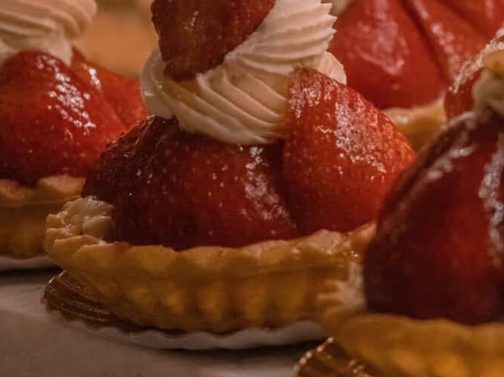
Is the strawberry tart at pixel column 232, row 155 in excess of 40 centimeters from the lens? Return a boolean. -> True
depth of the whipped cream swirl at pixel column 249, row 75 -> 57.2 centimeters
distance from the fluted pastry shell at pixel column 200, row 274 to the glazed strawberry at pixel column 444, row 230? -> 9.2 centimeters
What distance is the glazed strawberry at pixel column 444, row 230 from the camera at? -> 48.8 centimeters
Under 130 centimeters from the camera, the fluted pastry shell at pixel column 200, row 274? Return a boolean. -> True
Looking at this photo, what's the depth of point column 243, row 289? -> 55.9 centimeters
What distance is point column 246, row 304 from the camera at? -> 56.1 centimeters
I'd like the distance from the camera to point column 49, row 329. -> 59.5 centimeters
